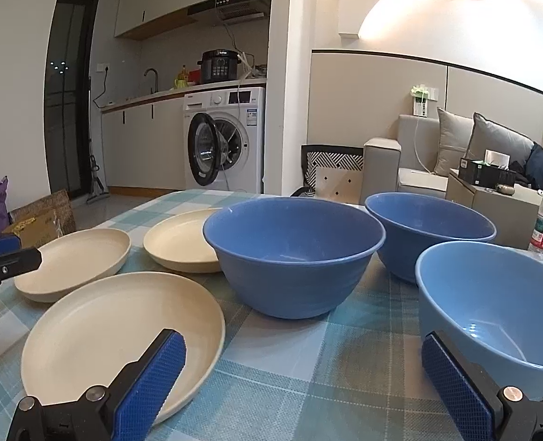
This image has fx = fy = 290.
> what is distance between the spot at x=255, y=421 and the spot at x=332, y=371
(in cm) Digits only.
7.4
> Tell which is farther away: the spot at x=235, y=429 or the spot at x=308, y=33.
spot at x=308, y=33
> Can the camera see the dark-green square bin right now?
no
